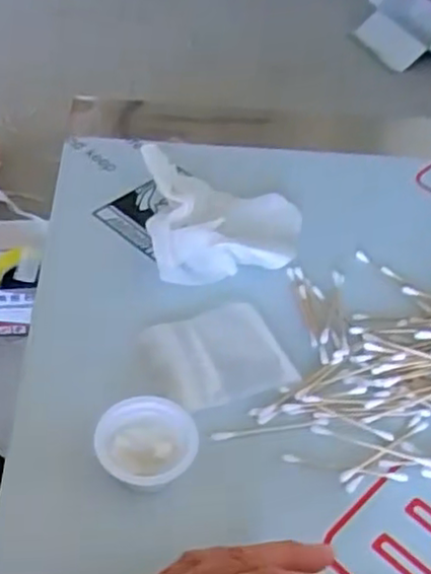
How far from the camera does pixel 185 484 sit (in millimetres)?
384

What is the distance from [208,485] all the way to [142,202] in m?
0.243

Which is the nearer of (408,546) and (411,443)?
(408,546)

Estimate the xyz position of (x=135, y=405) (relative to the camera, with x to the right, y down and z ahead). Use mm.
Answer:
(-44, 65, 378)

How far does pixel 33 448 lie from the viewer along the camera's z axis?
0.373 m

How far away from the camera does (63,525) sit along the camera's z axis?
0.357m

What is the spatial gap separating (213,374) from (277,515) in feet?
0.308

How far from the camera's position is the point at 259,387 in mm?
421

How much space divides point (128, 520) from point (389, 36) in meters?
1.531

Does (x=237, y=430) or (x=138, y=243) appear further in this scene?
(x=138, y=243)

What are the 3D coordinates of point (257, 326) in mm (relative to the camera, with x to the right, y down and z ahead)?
(27, 26, 452)

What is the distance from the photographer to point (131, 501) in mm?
374

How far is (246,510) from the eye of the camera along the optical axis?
1.240 feet

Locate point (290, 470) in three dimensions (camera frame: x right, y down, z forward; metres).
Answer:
(0.043, 0.105, 0.392)

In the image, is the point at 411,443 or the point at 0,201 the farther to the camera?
the point at 0,201

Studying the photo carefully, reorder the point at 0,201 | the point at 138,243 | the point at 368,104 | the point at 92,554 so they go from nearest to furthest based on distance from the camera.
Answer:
1. the point at 92,554
2. the point at 138,243
3. the point at 0,201
4. the point at 368,104

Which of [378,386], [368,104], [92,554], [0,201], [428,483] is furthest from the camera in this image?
[368,104]

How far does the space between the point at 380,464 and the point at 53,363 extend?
0.202m

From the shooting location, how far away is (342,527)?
1.214ft

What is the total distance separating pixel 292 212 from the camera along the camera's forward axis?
0.539m

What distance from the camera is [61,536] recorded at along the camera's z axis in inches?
13.89

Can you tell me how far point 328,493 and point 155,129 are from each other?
1.179ft

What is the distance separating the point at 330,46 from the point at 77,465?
152.9 cm
